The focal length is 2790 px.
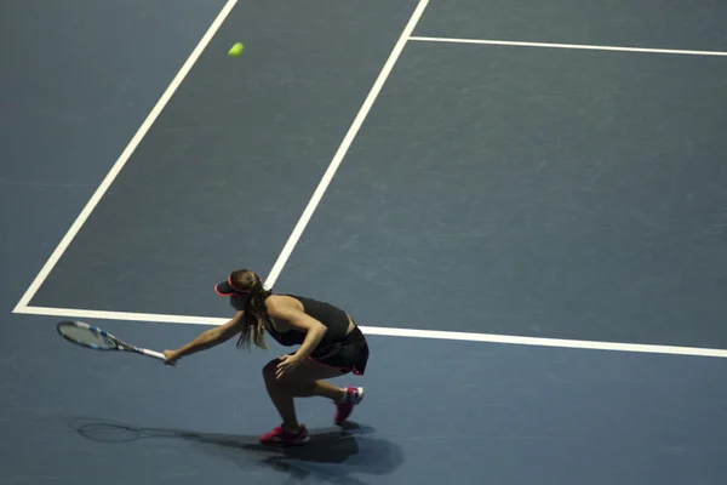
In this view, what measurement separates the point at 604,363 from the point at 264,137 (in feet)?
19.8

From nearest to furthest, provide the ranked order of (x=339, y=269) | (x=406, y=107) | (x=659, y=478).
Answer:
(x=659, y=478)
(x=339, y=269)
(x=406, y=107)

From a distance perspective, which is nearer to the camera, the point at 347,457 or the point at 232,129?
the point at 347,457

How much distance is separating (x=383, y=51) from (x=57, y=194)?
4878 millimetres

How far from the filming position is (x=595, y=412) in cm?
1773

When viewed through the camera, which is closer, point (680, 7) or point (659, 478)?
point (659, 478)

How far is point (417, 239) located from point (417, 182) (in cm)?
148

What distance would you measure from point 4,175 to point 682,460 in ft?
26.3

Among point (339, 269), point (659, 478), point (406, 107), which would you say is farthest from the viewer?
point (406, 107)

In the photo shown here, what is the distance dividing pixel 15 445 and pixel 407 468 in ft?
8.08

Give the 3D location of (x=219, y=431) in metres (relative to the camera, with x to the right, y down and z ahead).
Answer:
(-0.90, 1.18, 17.55)

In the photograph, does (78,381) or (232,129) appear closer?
(78,381)

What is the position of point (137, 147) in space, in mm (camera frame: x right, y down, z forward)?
(-1916, -806, 23687)

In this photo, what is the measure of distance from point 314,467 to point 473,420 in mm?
1266

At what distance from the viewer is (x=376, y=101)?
24.8 m

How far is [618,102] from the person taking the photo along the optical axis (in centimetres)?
2470

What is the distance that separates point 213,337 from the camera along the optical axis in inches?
656

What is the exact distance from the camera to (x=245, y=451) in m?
17.2

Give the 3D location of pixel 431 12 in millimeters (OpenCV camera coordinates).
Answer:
(678, -2272, 27656)

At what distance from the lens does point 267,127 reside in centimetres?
2419

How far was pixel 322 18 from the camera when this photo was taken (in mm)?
27641

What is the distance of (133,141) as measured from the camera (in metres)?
23.9

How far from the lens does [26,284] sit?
20.4 metres
